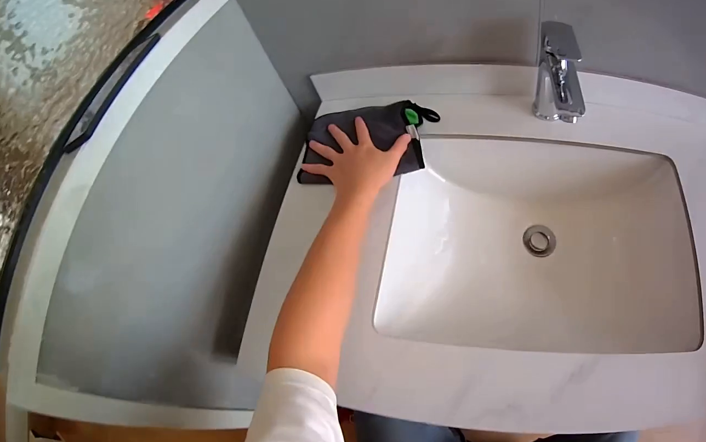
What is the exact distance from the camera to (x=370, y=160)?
0.457 m

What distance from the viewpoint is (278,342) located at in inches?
12.09

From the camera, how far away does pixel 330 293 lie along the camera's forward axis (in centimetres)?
34.9

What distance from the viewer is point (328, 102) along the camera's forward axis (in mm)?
588

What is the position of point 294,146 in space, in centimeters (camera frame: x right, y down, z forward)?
(-10.1, -12.8, 56.8)

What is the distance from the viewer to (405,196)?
47.3 centimetres

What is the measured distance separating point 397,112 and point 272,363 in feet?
1.318

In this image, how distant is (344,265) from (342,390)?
14.4 centimetres

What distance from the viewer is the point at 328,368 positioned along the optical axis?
30.6 centimetres

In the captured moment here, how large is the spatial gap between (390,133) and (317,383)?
36.1 centimetres

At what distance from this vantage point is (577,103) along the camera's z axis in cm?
30.4

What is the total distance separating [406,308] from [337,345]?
0.115m

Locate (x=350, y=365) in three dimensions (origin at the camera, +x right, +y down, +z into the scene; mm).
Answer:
(-5, 163, 361)

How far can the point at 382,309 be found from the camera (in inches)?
15.99

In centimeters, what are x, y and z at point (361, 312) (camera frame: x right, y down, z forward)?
(0.9, 10.8, 39.2)

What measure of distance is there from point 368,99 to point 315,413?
48.0 cm

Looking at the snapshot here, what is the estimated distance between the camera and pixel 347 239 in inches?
15.08

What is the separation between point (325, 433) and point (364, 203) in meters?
0.266
